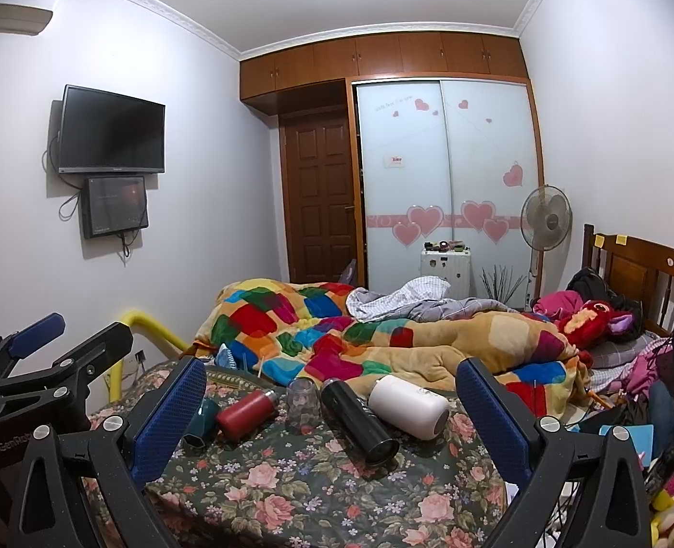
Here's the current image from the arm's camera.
Which of the point at <169, 108> and the point at <141, 84> is at the greater distance from the camera?
Answer:
point at <169, 108>
What is the distance between the camera and the point at <176, 319>? Use metres. Round it. Just the number.
Answer:
1.7
At what distance from the camera does the point at <242, 284> appear? Use metres. Round it. Just the number.
Answer:
1.3
